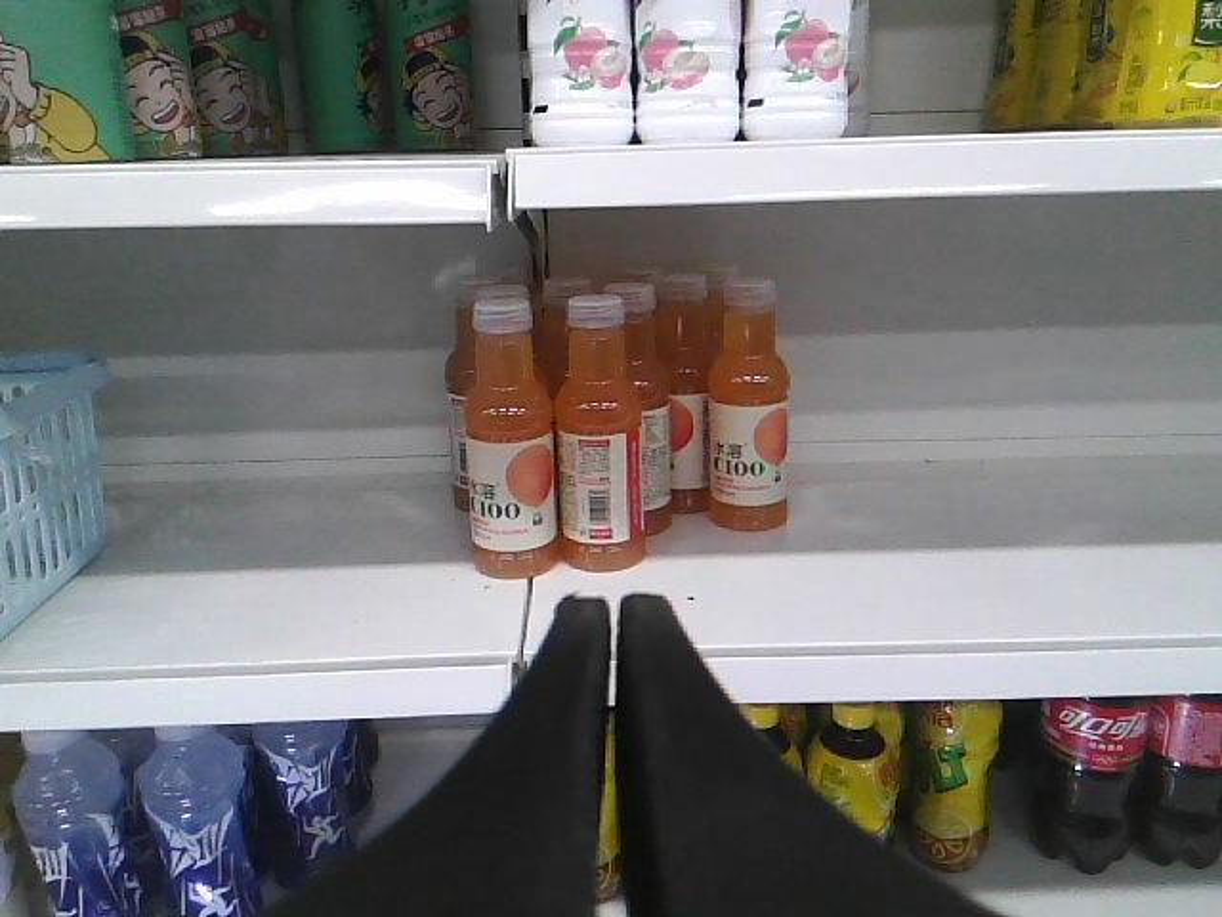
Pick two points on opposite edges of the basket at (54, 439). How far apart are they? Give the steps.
True size ≈ 18.3 cm
Opposite edges: (54, 352), (54, 591)
Apparent size = 591 - 352 = 239 px
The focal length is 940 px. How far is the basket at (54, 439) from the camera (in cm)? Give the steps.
Distance from the camera = focal length × true size / apparent size = 940 × 18.3 / 239 = 72.0 cm
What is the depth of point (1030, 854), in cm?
80.3
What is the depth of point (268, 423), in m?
0.882
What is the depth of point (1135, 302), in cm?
85.9
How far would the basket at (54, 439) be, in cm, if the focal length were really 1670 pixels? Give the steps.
Distance from the camera = focal length × true size / apparent size = 1670 × 18.3 / 239 = 127.9 cm
